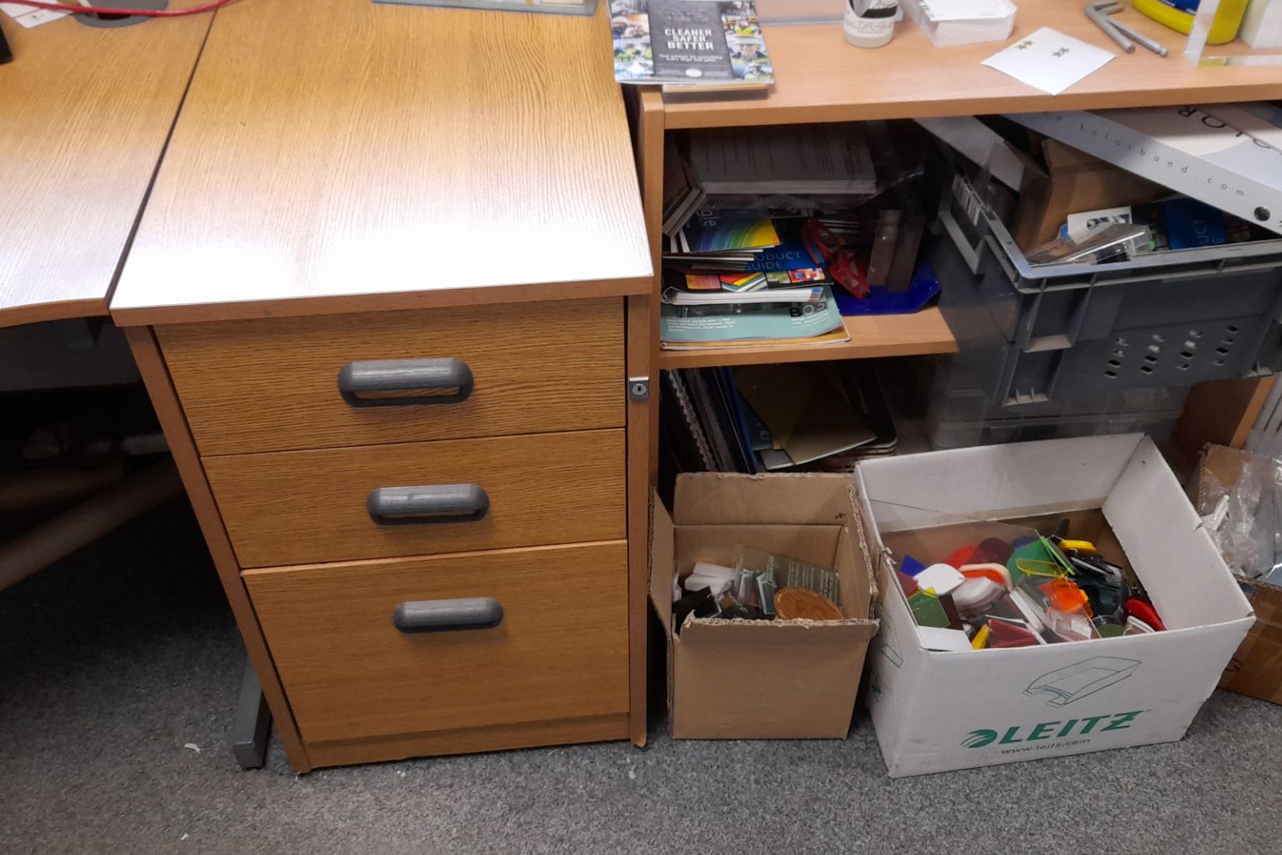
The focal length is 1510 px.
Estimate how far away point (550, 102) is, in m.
1.622
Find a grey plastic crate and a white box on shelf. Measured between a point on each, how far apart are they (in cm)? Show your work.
Grey plastic crate: at (1147, 305), depth ≈ 165.6 cm
White box on shelf: at (1055, 675), depth ≈ 176.6 cm
Difference in the image plane ≈ 43.5 cm
Depth difference = 176.6 - 165.6 = 11.0 cm
Total distance = √(difference in the image plane² + depth difference²) = √(43.5² + 11.0²) = 44.9 cm
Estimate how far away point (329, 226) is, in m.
1.469
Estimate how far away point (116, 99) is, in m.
1.631
